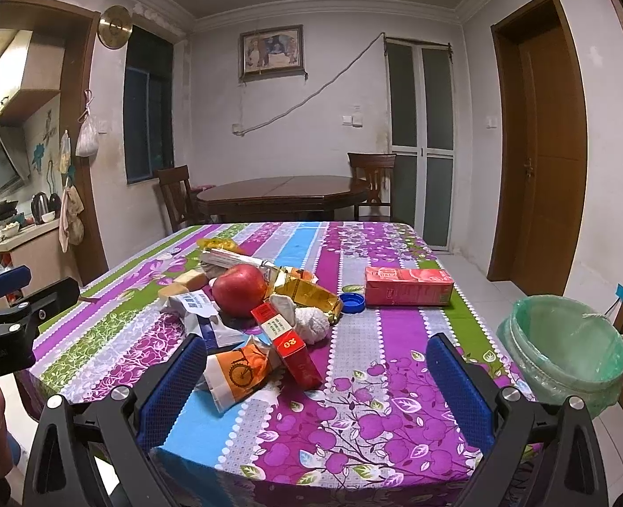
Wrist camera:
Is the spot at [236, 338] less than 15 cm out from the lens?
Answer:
No
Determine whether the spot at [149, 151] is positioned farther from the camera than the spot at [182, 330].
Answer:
Yes
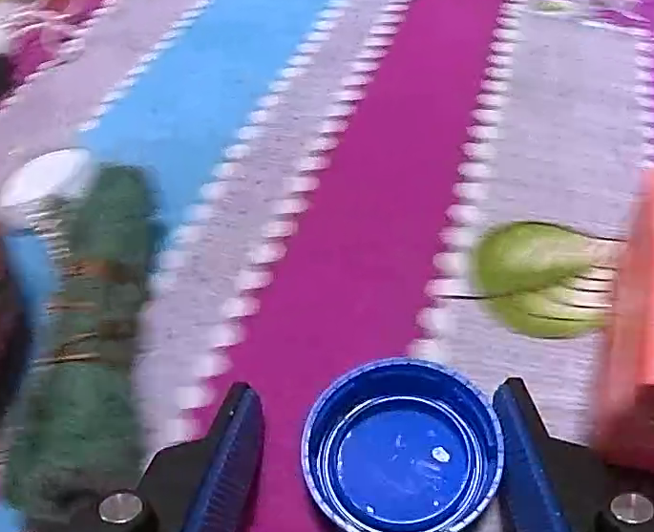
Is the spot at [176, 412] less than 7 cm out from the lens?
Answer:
No
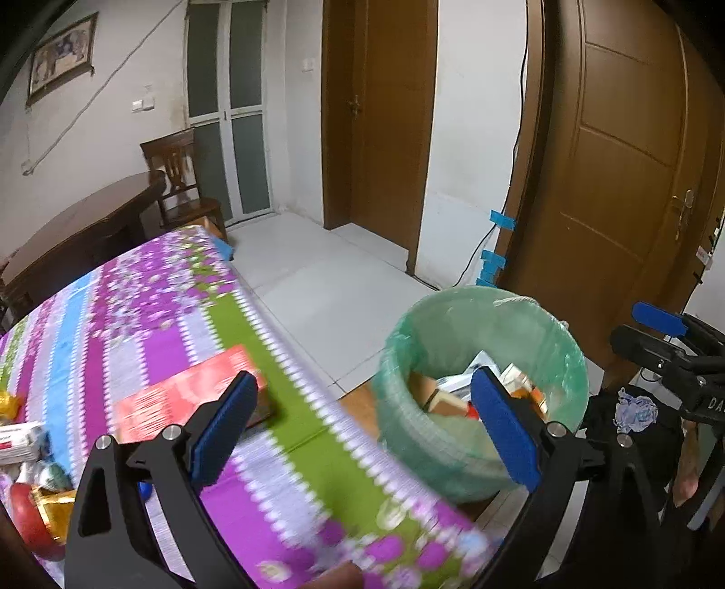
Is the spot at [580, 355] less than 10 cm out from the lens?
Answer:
No
